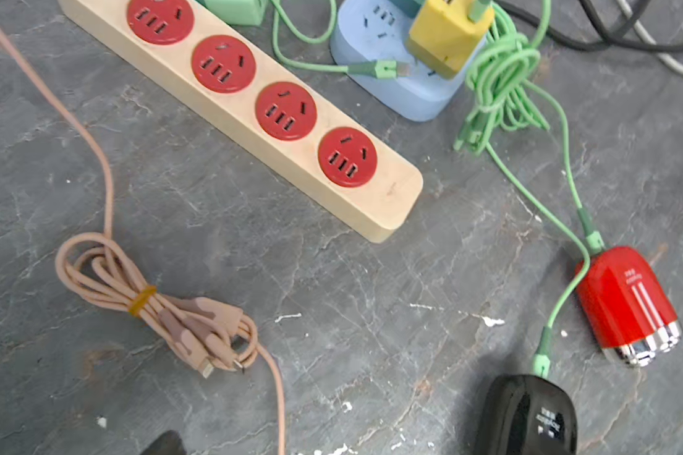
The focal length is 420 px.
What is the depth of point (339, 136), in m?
0.251
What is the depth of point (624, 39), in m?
0.373
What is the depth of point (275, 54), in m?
0.290
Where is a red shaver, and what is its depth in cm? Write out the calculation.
Location: (622, 298)
Edge pixels: (591, 325), (661, 288)
Apparent size = sqrt((661 - 591)^2 + (325 - 288)^2) = 79 px
True size: about 5.2 cm
Distance from the camera = focal length * true size / apparent size = 420 * 5.2 / 79 = 27.6 cm
